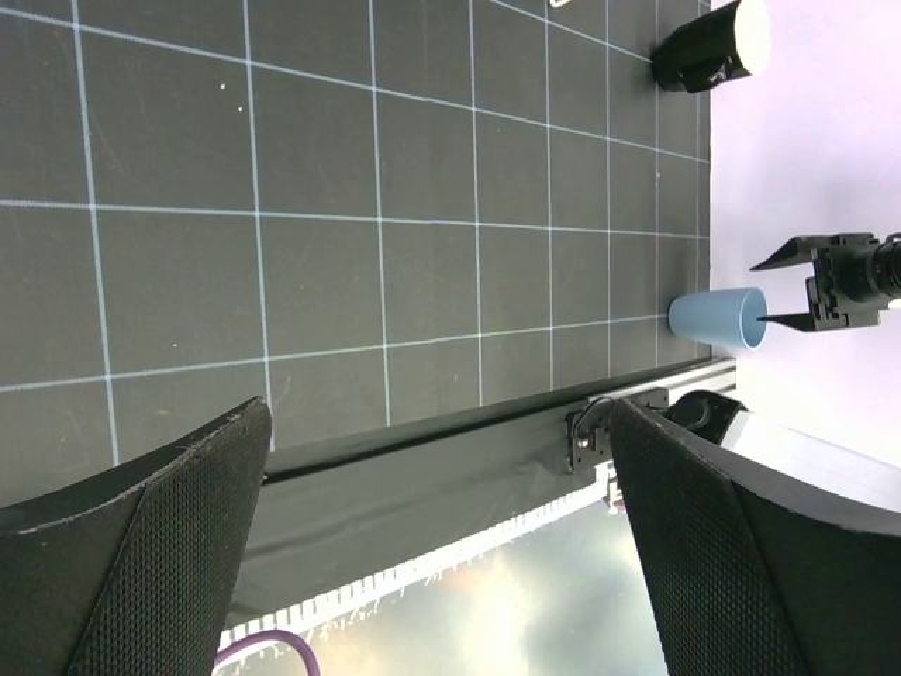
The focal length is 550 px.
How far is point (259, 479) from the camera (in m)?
0.140
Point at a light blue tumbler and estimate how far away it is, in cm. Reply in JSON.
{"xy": [714, 317], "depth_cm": 69.6}
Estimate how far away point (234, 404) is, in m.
0.406
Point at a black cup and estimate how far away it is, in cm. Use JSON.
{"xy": [724, 45], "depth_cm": 61.4}
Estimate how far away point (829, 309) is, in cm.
58.8
